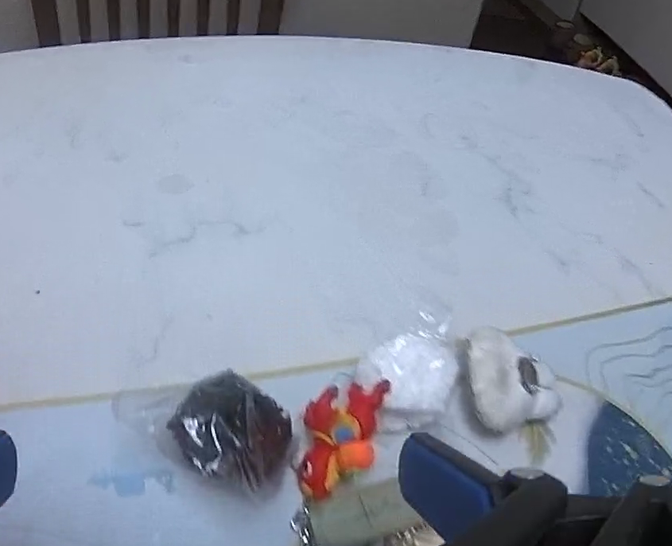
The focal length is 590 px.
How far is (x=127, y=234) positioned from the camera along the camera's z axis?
1.009ft

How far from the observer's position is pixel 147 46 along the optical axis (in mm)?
430

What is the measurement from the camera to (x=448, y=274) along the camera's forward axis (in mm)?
347

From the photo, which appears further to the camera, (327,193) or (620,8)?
(620,8)

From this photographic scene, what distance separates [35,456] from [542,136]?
1.448 ft

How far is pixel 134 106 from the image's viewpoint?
1.245 ft

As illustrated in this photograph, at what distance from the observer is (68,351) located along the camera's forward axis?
10.03 inches

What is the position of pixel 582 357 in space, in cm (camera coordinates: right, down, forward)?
(15.1, 4.8, 33.4)

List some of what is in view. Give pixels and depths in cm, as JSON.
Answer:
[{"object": "marble table", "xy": [224, 170], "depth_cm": 35.7}, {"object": "white plush", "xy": [510, 380], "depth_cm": 27.1}]

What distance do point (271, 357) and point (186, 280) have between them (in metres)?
0.06

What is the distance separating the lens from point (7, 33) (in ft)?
3.12

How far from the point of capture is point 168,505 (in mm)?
223

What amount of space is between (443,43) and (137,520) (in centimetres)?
135.6

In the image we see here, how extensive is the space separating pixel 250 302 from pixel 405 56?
1.020 ft

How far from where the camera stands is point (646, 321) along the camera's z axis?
0.37 meters

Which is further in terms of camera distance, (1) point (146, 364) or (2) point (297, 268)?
(2) point (297, 268)

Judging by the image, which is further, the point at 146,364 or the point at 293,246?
the point at 293,246

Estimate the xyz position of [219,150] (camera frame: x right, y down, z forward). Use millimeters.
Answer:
(-73, -79, 368)
